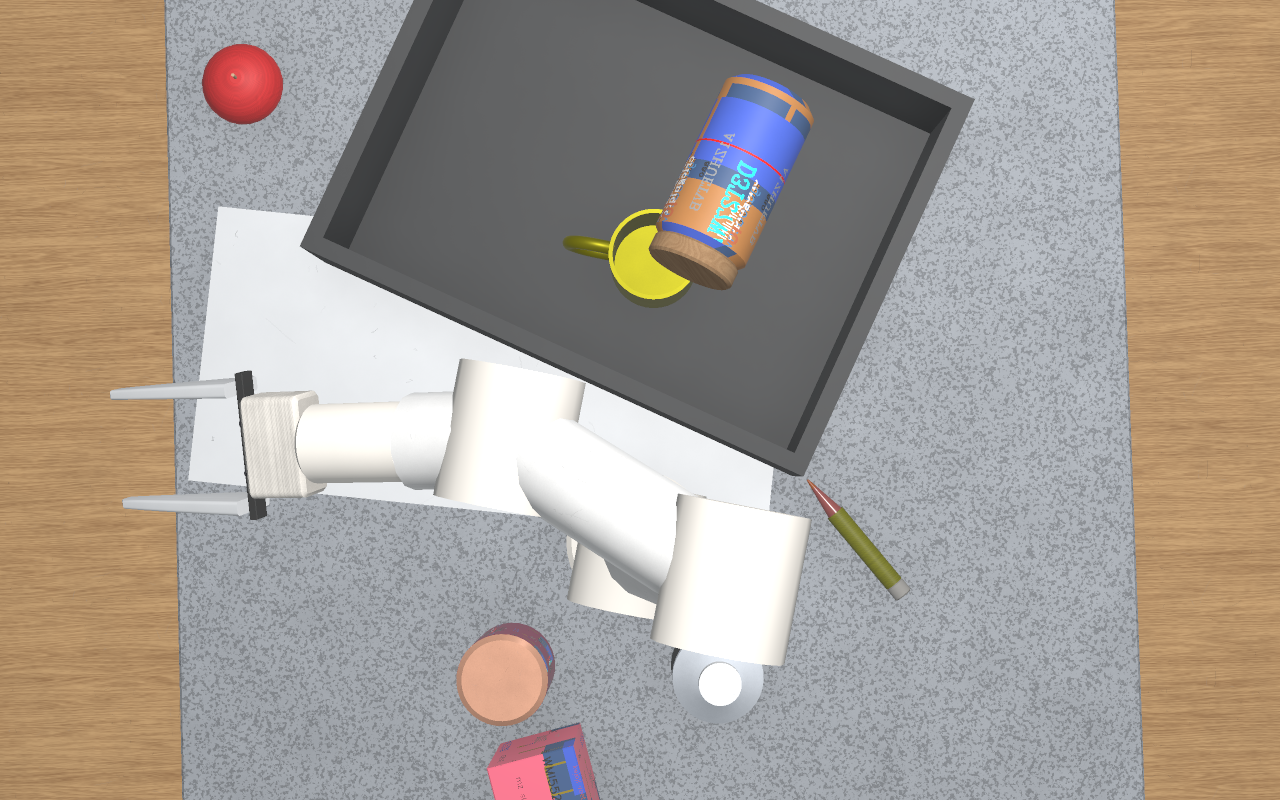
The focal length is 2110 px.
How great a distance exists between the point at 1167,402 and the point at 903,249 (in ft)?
3.631

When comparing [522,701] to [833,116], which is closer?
[522,701]

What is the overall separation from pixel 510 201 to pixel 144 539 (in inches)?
42.00

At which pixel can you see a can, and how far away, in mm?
(506, 674), 1514 mm

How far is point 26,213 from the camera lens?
100.28 inches

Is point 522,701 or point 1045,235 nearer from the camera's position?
point 522,701

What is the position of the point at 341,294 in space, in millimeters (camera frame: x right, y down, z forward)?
(-233, -82, 1645)

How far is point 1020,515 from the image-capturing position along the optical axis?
1638 mm

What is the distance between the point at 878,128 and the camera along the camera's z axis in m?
1.645

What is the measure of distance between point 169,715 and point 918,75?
1.398 meters

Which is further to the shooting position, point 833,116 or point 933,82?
point 833,116

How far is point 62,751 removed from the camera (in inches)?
99.42

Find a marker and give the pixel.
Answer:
[862, 545]

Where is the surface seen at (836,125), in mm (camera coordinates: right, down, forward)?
(153, -214, 1645)

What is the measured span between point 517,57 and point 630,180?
0.429 ft

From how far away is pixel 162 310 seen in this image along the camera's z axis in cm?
254.2

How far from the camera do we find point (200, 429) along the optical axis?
164.2cm

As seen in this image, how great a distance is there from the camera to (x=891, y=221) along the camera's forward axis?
5.337ft

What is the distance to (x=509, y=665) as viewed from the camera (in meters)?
1.514
